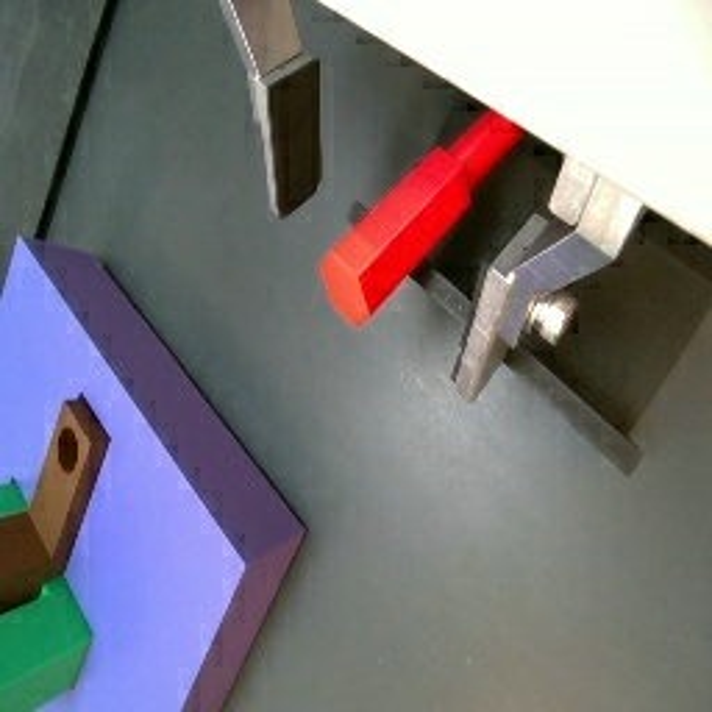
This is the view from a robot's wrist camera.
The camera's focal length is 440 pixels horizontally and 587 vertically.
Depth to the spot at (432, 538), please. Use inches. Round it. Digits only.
8
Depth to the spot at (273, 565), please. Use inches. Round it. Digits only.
9
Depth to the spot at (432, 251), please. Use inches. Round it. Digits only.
8
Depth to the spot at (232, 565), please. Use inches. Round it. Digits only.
8
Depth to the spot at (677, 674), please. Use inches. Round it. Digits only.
6
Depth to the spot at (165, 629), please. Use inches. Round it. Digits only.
8
